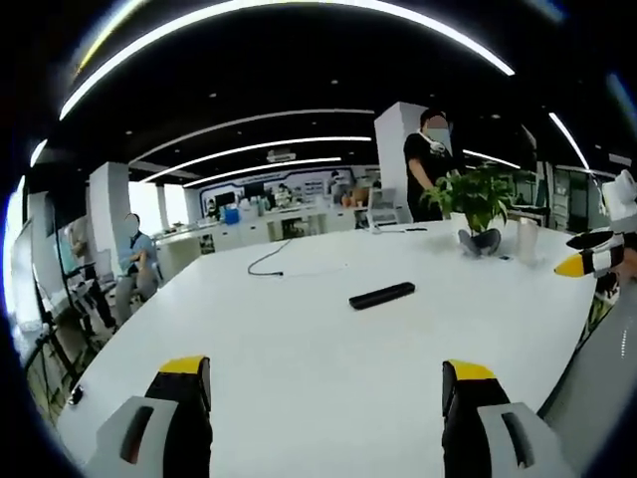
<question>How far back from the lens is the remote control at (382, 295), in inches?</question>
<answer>16.6 inches</answer>
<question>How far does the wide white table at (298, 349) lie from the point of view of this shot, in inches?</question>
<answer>12.0 inches</answer>
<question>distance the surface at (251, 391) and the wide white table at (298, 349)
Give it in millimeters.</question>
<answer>105 millimeters</answer>
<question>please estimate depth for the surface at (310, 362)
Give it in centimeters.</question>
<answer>27.4 centimeters</answer>
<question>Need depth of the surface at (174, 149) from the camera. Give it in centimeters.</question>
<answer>304.8 centimeters</answer>
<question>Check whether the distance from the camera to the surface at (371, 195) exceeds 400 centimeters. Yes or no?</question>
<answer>No</answer>
